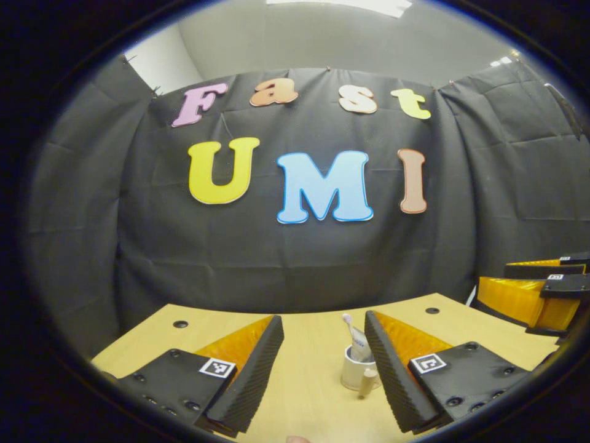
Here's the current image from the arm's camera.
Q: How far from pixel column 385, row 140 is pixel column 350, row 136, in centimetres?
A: Somewhere around 14.5 centimetres.
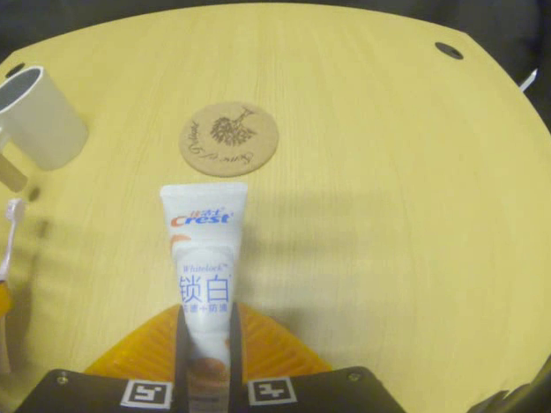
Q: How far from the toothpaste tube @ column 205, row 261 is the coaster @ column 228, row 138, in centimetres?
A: Somewhere around 15.3 centimetres.
